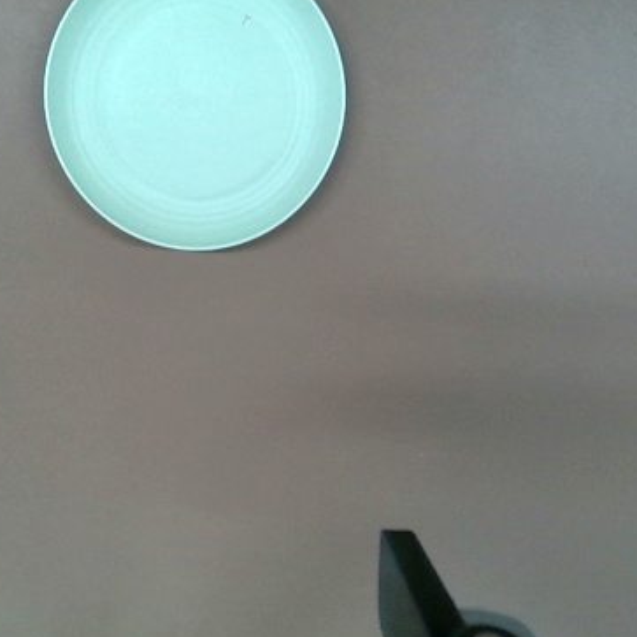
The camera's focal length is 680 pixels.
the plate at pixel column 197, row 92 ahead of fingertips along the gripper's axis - 39 centimetres
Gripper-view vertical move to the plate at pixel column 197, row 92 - up
